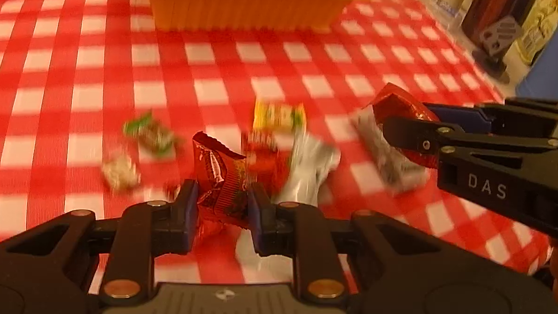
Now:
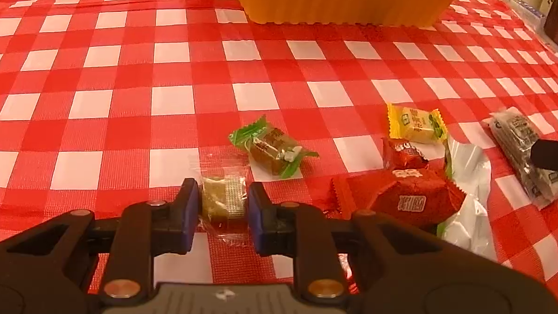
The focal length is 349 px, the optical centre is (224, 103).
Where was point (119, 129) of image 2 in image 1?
[48, 121]
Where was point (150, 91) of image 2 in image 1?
[71, 90]
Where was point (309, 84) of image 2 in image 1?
[195, 84]
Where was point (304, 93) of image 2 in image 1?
[189, 91]
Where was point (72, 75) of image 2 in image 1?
[14, 77]
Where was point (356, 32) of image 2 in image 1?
[250, 35]
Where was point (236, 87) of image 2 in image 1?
[136, 86]
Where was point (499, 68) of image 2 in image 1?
[389, 66]
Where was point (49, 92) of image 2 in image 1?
out of view
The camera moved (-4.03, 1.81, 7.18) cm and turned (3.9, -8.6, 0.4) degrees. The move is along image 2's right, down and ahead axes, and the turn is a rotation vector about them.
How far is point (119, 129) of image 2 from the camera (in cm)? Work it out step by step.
In image 1: (48, 121)
Lens distortion: too large to triangulate
Depth ≈ 20.5 cm
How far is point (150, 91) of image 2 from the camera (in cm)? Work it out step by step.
In image 1: (71, 90)
Lens distortion: too large to triangulate
Depth ≈ 23.3 cm
